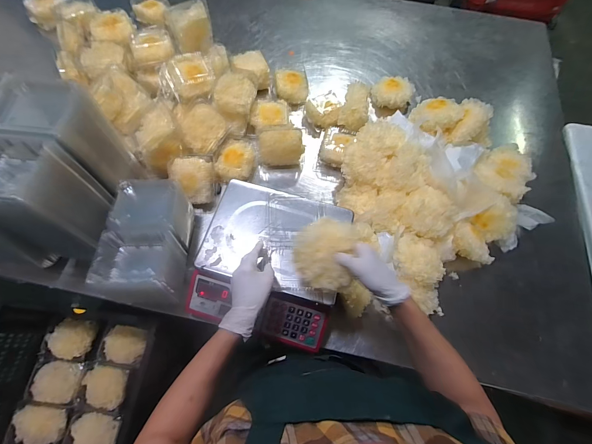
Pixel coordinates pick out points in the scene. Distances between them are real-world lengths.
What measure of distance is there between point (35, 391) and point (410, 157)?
3.731 feet

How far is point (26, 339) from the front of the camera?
73.0 cm

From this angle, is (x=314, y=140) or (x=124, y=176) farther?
(x=314, y=140)

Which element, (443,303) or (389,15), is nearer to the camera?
(443,303)

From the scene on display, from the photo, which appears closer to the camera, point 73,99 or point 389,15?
point 73,99

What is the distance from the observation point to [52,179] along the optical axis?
458mm

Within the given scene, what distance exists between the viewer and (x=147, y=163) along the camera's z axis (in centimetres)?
73.6

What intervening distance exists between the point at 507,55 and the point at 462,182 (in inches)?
22.26

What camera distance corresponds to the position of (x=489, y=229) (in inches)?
27.64

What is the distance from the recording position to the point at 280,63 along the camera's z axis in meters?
0.95

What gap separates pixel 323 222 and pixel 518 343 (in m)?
0.57

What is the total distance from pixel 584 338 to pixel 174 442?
0.85m

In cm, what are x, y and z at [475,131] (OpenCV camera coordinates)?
(45.0, -22.6, 71.8)

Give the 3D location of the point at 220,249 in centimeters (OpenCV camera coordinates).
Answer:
(-15.7, 5.8, 58.8)

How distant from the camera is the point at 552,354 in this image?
627mm

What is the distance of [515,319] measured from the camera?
658 millimetres

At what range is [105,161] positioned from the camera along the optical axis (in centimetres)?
57.6

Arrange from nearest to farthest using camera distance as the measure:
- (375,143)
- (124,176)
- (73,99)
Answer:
(73,99) < (124,176) < (375,143)

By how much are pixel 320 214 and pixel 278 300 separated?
208 mm

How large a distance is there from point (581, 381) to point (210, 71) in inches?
45.37

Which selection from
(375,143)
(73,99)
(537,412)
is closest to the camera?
(73,99)

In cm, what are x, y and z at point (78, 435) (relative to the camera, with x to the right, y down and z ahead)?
(-55.0, 54.1, 69.7)

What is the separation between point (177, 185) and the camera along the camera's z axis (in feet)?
2.00
